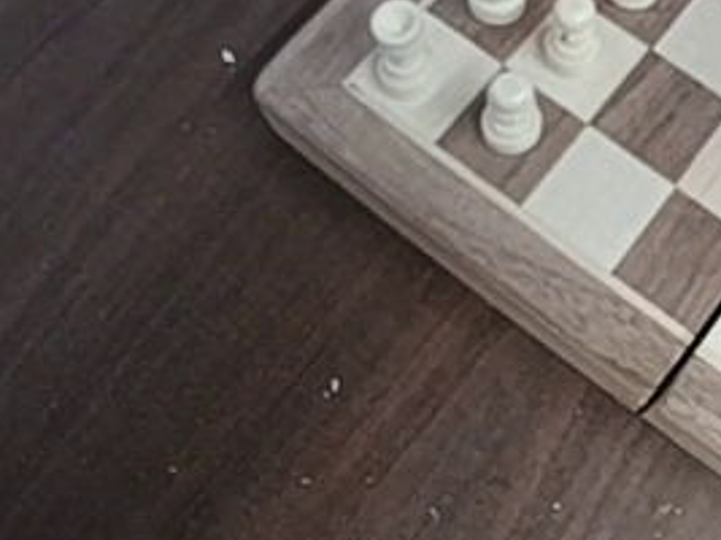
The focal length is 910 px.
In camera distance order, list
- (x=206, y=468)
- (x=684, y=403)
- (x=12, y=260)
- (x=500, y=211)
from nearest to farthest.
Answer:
1. (x=684, y=403)
2. (x=500, y=211)
3. (x=206, y=468)
4. (x=12, y=260)

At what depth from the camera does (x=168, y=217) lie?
0.283 metres

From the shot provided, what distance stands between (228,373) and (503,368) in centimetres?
8.0

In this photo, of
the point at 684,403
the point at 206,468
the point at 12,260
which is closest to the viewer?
the point at 684,403

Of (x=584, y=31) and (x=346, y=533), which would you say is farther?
(x=346, y=533)

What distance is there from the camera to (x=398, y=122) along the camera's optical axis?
0.824 feet

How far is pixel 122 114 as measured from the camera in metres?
0.295

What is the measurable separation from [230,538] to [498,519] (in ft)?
0.251

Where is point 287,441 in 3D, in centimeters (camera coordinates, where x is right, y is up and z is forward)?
(-2.2, -4.9, 26.0)

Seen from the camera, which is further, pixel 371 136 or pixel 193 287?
pixel 193 287

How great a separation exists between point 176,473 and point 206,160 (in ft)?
0.317

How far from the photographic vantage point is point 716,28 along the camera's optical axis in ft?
0.795

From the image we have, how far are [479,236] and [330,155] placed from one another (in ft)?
0.157

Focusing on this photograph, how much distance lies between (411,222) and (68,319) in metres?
0.116

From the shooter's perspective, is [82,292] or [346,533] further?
[82,292]

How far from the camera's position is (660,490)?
9.44 inches

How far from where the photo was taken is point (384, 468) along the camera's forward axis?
0.254m

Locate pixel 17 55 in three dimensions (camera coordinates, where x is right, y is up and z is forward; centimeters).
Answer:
(-12.6, 7.3, 30.8)

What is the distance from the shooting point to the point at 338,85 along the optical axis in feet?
0.844

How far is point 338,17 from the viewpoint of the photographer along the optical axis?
26.3 centimetres

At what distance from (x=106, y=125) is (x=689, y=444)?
20.6 centimetres

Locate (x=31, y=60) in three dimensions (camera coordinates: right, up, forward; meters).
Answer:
(-0.120, 0.070, 0.307)

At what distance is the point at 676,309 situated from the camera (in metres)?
0.225
